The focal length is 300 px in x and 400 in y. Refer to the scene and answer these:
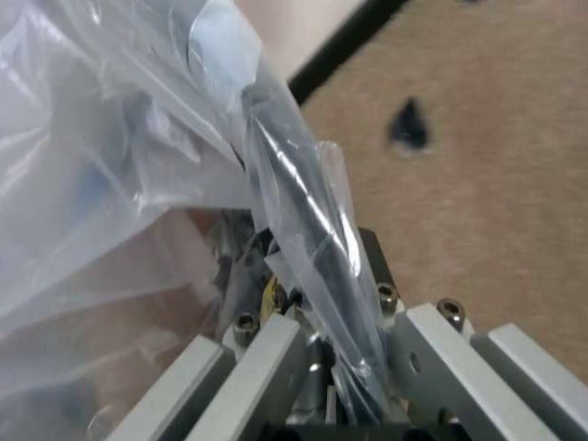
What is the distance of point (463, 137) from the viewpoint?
35.0 centimetres

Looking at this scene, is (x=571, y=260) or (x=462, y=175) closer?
(x=571, y=260)

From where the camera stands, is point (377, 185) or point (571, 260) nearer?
point (571, 260)

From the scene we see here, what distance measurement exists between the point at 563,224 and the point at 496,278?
67 mm

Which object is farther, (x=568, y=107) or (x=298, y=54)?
(x=298, y=54)

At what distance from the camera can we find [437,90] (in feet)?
1.23

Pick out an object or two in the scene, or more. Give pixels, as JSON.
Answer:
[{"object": "bag film", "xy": [108, 136]}]

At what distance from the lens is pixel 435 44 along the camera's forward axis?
378mm

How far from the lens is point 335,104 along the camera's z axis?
45.9cm

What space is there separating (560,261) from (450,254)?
93 millimetres

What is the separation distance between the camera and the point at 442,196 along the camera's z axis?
357 millimetres

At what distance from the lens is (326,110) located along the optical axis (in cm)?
46.9

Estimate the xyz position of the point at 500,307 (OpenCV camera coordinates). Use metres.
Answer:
(0.206, 0.065, 0.301)

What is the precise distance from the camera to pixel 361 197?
41.9cm

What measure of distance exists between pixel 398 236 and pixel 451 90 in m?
0.15

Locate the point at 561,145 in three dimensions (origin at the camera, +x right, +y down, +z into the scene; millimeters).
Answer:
(262, -55, 295)

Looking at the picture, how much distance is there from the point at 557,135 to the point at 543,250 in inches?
3.47

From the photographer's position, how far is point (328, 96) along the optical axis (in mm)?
469
